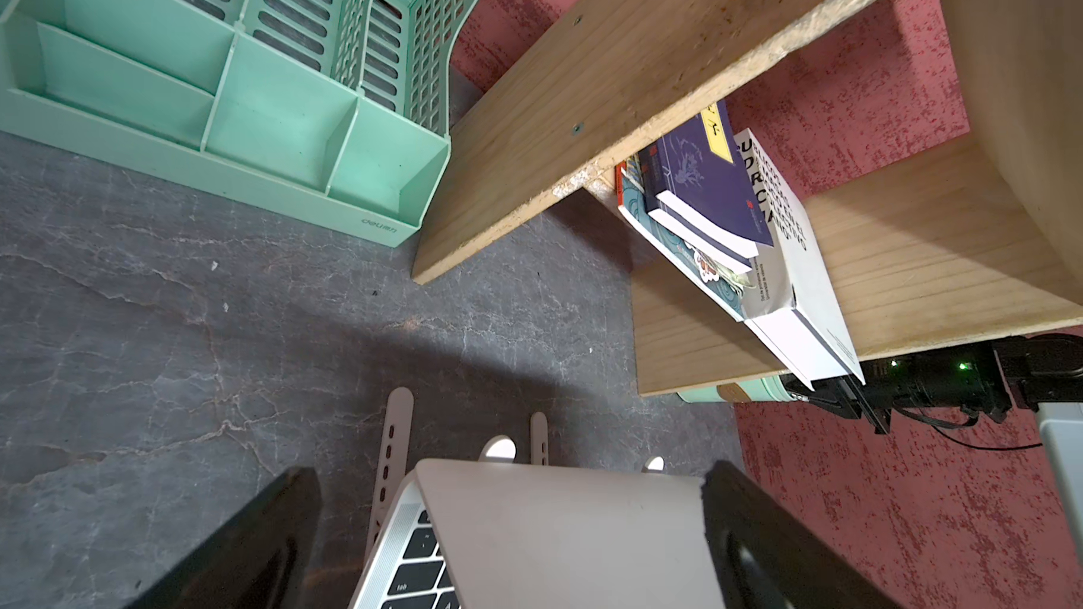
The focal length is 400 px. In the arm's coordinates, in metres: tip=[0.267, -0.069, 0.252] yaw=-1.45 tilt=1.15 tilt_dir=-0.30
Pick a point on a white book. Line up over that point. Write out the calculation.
White book: at (792, 309)
Going straight down, the gripper lands at: (248, 492)
Gap right in the picture ≈ 0.294 m
Gap up in the picture ≈ 0.118 m
Picture right, in the arm's axes = (cos(yaw), sin(yaw)) = (cos(-1.45), sin(-1.45)) = (0.121, -0.993)
Picture up, in the arm's axes = (-sin(yaw), cos(yaw)) = (0.993, 0.121)
Move = gap right · picture right + gap up · picture up = 0.294 · (0.121, -0.993) + 0.118 · (0.993, 0.121) = (0.153, -0.278) m
New position = tip + move = (0.267, -0.069) + (0.153, -0.278) = (0.420, -0.347) m
Length of the move = √(0.153² + (-0.278)²) = 0.317 m
Lined up to begin with (within 0.02 m)? 0.317 ≥ 0.02, so no
